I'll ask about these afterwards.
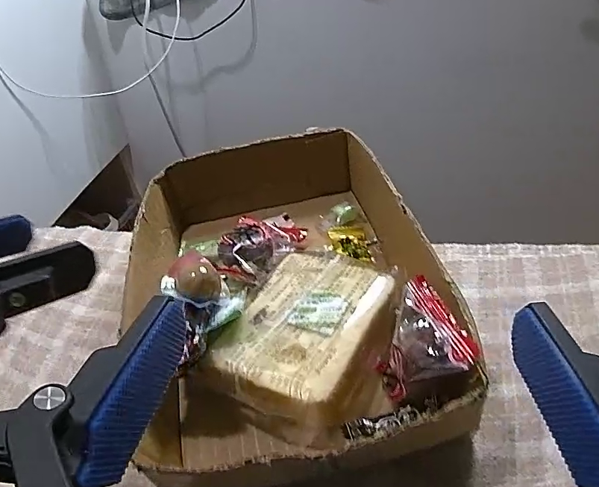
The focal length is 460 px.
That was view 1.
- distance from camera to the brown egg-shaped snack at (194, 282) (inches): 10.3
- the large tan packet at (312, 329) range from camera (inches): 9.6
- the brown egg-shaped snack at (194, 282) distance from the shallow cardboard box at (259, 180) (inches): 5.7
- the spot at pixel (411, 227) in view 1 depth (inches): 10.5
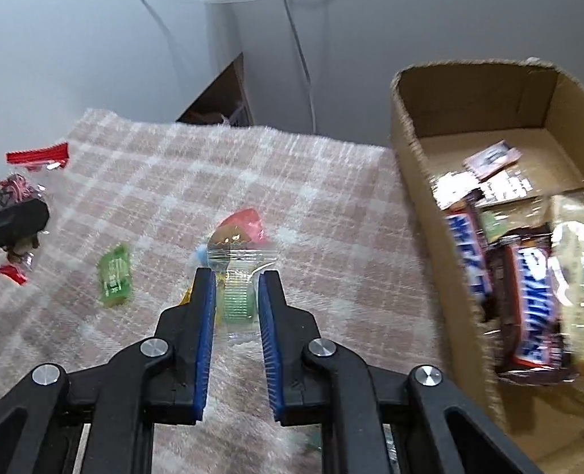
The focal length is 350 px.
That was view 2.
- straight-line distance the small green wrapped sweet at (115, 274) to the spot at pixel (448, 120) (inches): 10.6
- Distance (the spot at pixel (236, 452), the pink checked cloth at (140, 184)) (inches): 8.5
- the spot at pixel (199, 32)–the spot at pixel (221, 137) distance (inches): 14.7
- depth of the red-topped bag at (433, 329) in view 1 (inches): 7.9
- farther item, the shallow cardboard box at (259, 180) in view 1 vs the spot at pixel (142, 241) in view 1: shallow cardboard box at (259, 180) in view 1
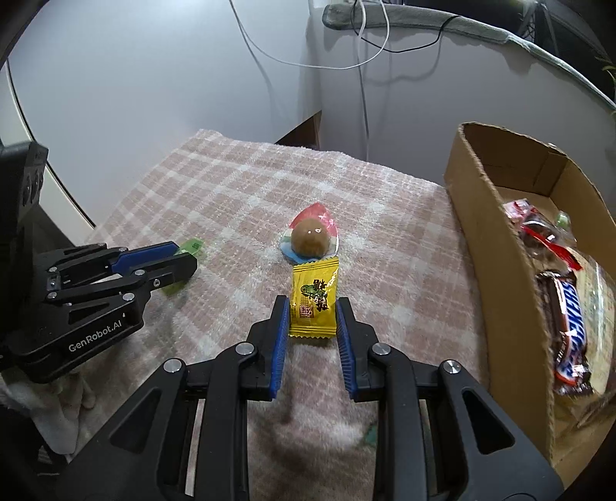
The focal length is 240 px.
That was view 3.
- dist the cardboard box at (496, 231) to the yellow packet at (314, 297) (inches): 4.2
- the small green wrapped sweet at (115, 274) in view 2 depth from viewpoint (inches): 8.5
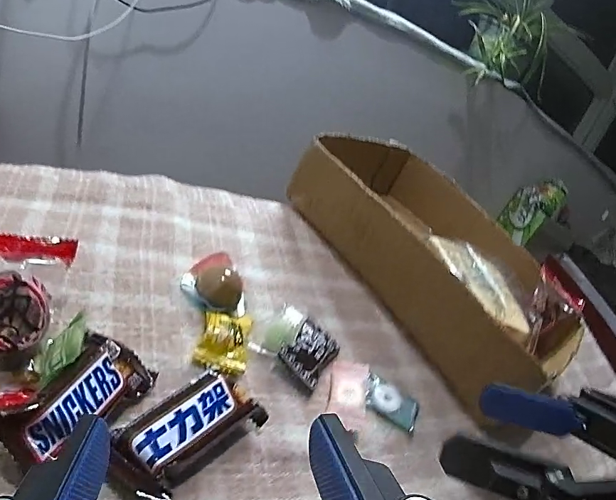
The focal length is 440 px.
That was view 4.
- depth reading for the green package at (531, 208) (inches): 37.6
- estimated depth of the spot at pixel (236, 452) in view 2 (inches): 5.9
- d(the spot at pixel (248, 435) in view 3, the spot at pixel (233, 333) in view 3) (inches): 2.5
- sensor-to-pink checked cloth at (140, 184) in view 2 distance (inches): 10.5
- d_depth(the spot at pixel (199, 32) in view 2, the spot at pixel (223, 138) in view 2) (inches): 9.4
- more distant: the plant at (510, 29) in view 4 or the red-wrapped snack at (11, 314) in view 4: plant
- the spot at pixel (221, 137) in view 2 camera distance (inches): 11.2
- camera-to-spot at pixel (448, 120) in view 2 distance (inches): 9.5
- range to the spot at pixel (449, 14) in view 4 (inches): 29.5
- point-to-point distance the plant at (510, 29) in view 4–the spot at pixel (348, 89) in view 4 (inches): 14.1
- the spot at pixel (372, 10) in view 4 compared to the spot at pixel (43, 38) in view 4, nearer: spot at pixel (43, 38) in view 4
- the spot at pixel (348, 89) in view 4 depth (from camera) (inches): 28.8
